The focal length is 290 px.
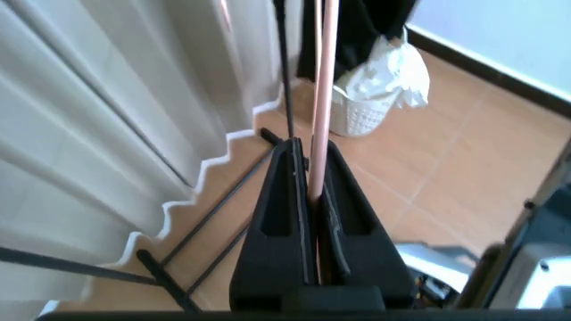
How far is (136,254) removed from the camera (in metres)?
1.210

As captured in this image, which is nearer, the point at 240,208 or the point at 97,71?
the point at 97,71

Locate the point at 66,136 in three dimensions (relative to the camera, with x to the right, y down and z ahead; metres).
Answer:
(-0.526, -0.060, 0.699)

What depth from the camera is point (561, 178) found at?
1.042ft

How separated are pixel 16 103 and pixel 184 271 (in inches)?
33.21

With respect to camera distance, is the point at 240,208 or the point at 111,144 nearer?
the point at 111,144

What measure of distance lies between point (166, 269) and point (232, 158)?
0.570 metres

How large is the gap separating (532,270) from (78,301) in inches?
57.70

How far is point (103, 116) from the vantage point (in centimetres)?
75.2

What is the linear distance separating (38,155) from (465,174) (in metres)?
1.512

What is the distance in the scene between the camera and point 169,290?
113.3 cm

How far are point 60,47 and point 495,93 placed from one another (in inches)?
70.56

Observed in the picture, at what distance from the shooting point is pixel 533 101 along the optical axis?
1409 mm

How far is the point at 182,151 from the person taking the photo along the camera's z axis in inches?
44.74

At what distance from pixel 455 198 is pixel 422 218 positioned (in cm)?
17.6

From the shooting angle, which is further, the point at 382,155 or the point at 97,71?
the point at 382,155

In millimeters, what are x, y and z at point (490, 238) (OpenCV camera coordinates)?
(825, 306, 1131)

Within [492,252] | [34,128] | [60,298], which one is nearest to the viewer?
[492,252]

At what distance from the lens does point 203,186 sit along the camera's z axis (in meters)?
1.362

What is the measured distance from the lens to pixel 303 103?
5.064 feet

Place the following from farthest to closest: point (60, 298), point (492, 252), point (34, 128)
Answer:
point (60, 298) → point (34, 128) → point (492, 252)

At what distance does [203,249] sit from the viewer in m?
1.225

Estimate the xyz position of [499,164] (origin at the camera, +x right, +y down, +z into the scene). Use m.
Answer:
(0.974, 0.013, 1.281)
